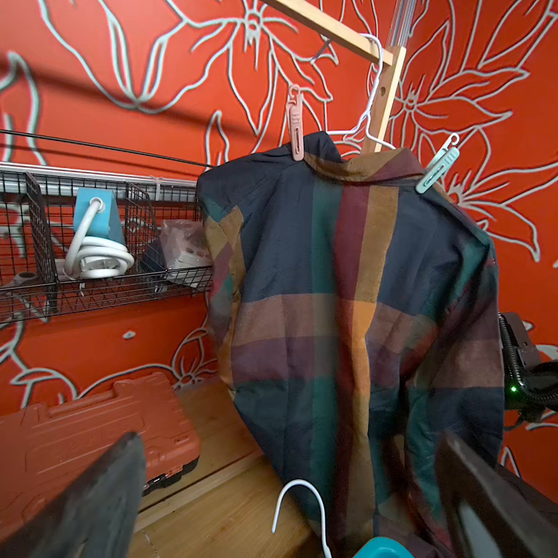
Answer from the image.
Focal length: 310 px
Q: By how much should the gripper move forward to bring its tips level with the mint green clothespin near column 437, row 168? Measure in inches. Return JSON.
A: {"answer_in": 12.5}
